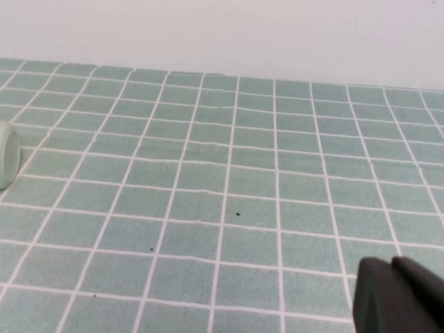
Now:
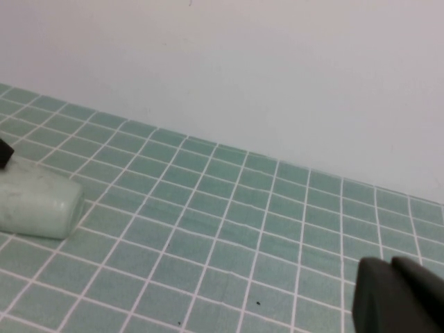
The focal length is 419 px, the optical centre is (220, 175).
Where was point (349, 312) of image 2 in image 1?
[338, 205]
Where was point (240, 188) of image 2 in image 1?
[201, 109]
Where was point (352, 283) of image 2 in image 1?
[337, 177]
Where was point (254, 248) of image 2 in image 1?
[226, 162]
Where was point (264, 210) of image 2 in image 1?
[231, 125]
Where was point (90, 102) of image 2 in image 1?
[17, 51]
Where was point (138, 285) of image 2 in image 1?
[98, 221]
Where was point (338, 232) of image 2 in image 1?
[314, 132]
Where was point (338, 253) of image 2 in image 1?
[318, 152]
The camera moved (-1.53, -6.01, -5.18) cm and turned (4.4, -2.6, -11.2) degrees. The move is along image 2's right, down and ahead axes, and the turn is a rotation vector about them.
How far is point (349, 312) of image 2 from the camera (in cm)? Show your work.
Same point in image 1: (338, 205)
Lens distortion: small
Without the rotation = (338, 205) rotated by (-4.4, 2.6, 11.2) degrees = (349, 263)
Disparity in y = 263 - 312 = -49 px
Pixels from centre = 263 - 175 = 88 px
Depth = (focal length · move down - pixels from centre · move ahead) / disparity = (419 · (-6.01) - 88 · (-5.18)) / (-49) = (-2518.19 - (-455.84)) / (-49) = -2062.35 / (-49) = 42.1 cm
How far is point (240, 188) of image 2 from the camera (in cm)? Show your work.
Same point in image 1: (201, 109)
Lens distortion: small
Without the rotation = (201, 109) rotated by (-4.4, 2.6, 11.2) degrees = (230, 141)
Disparity in y = 141 - 188 = -47 px
Pixels from centre = 141 - 175 = -34 px
Depth = (focal length · move down - pixels from centre · move ahead) / disparity = (419 · (-6.01) - (-34) · (-5.18)) / (-47) = (-2518.19 - 176.12) / (-47) = -2694.31 / (-47) = 57.3 cm
